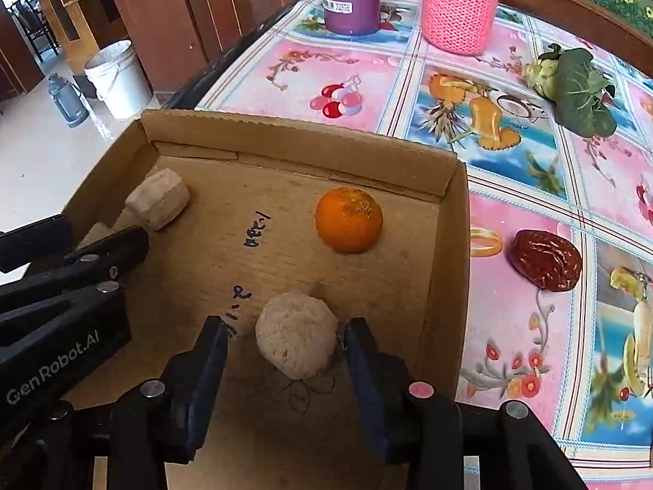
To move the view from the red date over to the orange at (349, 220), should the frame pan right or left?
left
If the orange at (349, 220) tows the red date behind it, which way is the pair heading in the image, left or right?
left
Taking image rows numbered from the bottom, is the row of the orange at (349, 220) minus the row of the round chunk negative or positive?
positive
